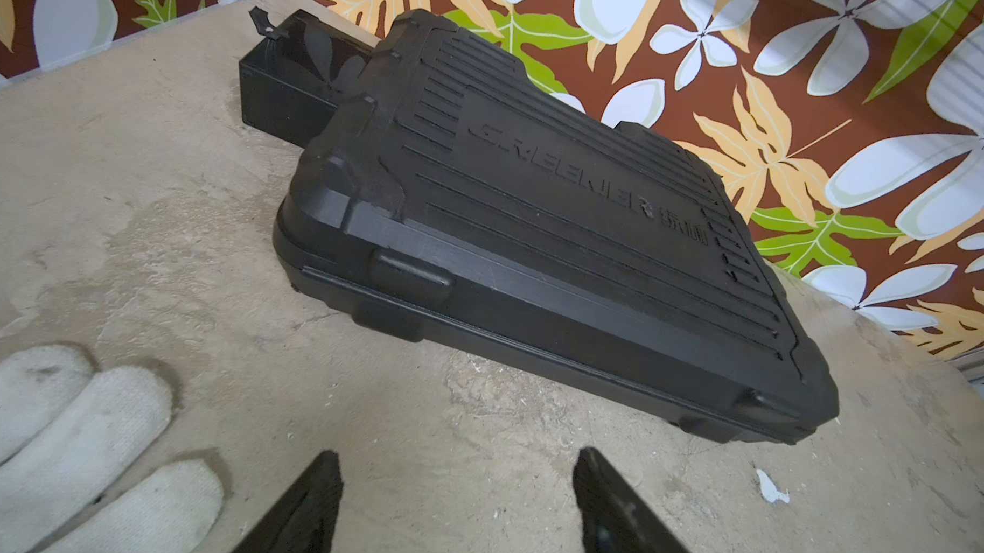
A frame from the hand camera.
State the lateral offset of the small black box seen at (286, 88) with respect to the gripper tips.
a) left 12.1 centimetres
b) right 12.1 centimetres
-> a
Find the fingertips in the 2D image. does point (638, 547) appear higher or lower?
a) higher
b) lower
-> b
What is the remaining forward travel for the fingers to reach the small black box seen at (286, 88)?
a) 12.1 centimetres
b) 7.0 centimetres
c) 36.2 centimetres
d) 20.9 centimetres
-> d
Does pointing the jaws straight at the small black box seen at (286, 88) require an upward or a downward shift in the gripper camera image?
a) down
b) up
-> b
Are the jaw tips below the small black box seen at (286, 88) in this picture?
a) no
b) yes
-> b
